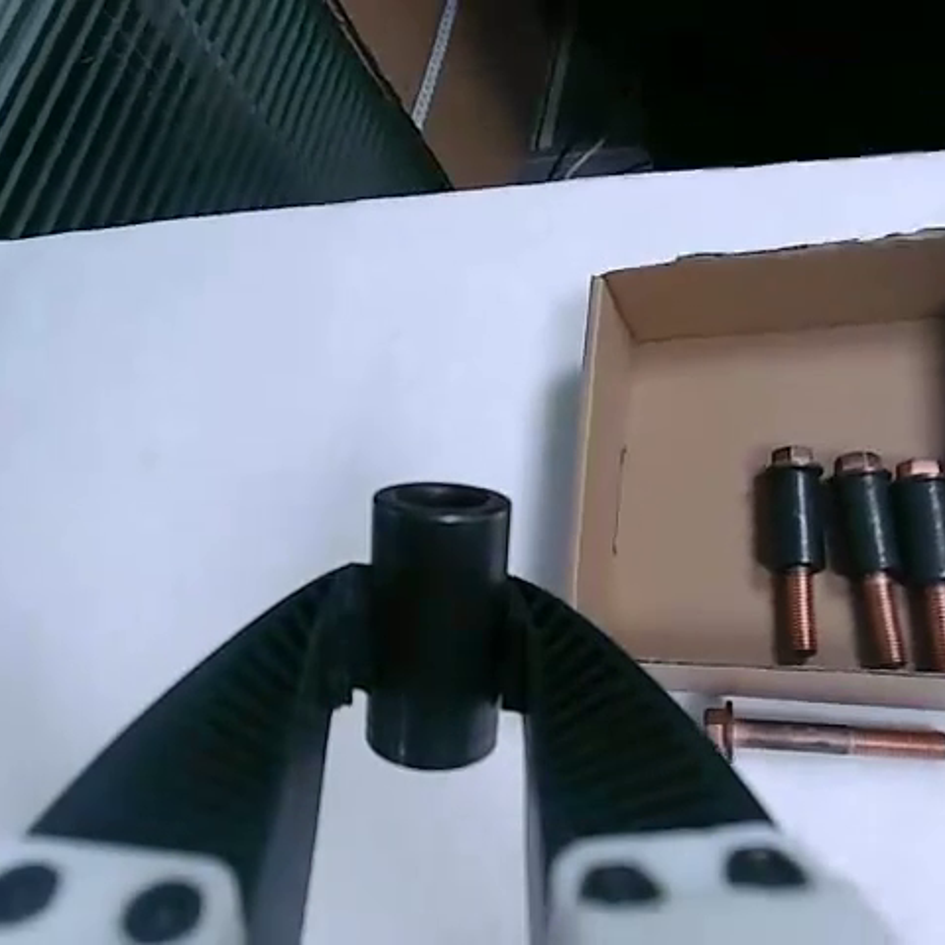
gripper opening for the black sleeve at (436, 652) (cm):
1.9
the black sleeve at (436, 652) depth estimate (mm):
129
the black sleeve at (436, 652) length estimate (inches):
1.7
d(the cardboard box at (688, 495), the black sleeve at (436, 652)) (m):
0.232
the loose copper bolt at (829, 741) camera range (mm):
288
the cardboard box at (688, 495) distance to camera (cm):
34.1
